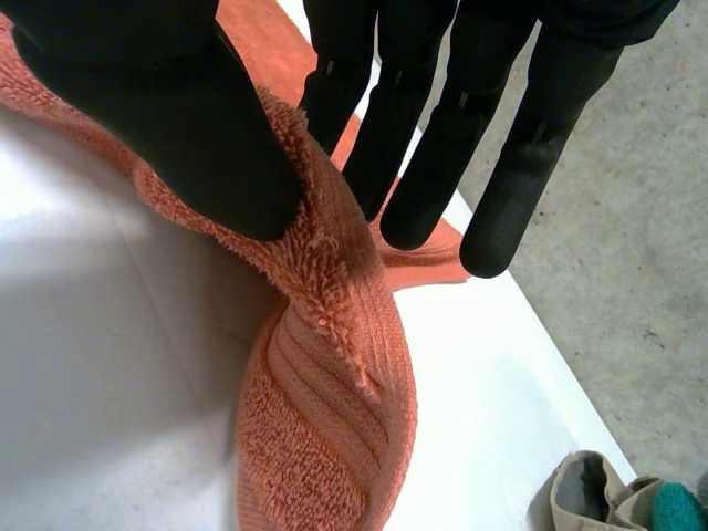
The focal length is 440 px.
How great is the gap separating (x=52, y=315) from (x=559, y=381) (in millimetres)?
523

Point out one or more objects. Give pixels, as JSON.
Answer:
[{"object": "towel", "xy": [322, 420]}]

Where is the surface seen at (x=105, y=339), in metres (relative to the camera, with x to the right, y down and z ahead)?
(-0.076, 0.024, 0.135)

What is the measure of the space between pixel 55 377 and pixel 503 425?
11.63 inches

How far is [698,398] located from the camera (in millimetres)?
524

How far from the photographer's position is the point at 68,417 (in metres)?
0.118

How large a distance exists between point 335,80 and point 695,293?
1.886ft

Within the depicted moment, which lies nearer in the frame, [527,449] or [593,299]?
[527,449]

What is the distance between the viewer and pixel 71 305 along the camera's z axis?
0.133 meters

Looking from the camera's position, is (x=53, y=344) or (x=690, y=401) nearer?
(x=53, y=344)

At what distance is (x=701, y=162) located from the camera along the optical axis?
49.7 centimetres

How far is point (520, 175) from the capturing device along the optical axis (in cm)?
11.6

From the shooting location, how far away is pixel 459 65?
11.9cm

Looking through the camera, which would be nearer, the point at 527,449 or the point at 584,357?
the point at 527,449

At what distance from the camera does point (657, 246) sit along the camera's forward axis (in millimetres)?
531

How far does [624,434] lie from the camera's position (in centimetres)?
57.1

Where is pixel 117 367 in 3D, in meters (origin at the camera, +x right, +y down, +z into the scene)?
(-0.072, 0.033, 0.133)

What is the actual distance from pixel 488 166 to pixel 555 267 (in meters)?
0.168
